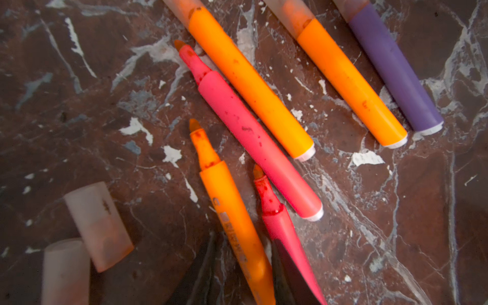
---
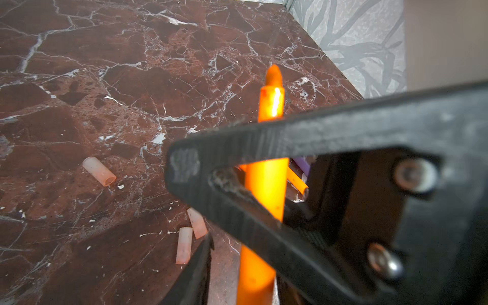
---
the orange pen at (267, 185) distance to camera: 6.2 cm
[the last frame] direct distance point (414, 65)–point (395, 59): 4.9 cm
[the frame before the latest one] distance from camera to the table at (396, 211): 12.7 cm
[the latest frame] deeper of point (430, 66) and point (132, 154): Point (430, 66)
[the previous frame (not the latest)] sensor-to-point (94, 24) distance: 9.3 cm
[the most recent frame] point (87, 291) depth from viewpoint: 16.8 cm
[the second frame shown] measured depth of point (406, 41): 45.9 cm
